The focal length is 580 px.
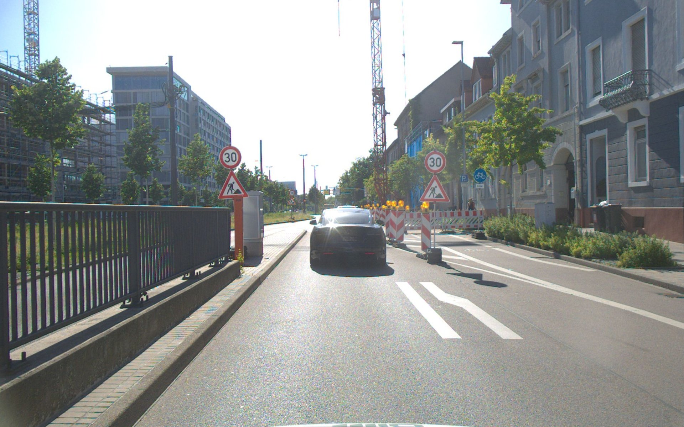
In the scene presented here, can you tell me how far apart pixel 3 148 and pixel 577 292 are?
85.1 meters

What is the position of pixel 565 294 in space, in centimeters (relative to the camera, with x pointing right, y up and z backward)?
(395, -145, -1040)

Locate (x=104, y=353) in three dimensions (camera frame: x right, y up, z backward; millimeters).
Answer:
(-1934, -1087, -4571)

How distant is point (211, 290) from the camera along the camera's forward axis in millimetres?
8607

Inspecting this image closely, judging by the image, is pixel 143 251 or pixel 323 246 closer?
pixel 143 251

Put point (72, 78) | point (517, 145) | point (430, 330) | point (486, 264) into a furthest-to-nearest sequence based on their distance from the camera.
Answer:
point (517, 145)
point (72, 78)
point (486, 264)
point (430, 330)

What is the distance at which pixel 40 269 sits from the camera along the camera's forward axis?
13.1 feet

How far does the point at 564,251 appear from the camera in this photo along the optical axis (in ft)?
56.6

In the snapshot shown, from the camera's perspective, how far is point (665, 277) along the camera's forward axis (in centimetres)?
1191

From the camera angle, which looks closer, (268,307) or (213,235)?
(268,307)

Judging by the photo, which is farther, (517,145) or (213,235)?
(517,145)

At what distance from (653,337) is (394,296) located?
4136 mm

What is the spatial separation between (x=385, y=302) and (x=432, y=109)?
70239 millimetres

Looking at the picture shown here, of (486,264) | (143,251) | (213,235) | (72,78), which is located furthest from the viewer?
(72,78)

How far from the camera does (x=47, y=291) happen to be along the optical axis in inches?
160

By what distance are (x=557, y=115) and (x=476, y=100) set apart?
13479mm

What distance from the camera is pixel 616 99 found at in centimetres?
2140

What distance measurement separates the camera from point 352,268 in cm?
1415

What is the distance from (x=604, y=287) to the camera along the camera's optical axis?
11.4 metres

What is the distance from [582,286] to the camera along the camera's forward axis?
37.3ft

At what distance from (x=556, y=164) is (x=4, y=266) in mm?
28805

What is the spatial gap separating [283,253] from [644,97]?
13.8m

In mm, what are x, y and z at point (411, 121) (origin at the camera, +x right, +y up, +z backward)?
(8636, 11405, -77382)
